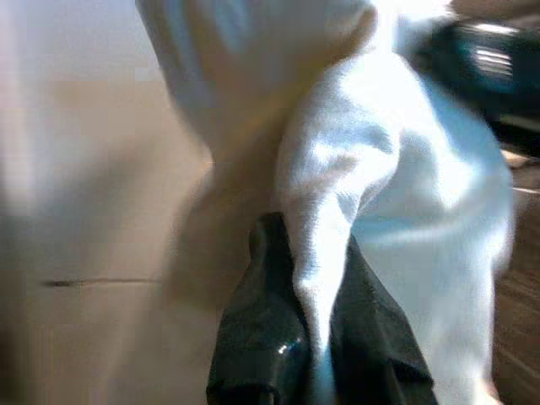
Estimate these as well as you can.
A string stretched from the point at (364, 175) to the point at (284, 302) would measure 3.4 cm.
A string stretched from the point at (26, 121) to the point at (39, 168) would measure 3.1 cm.
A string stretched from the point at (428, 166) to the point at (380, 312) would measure 6.2 cm.
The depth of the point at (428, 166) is 10.7 cm.
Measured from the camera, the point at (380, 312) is 6.1 cm away.
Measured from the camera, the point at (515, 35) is 11.4 cm away.
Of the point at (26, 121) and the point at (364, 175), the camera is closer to the point at (364, 175).
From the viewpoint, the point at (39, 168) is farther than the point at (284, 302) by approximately 17.2 cm.
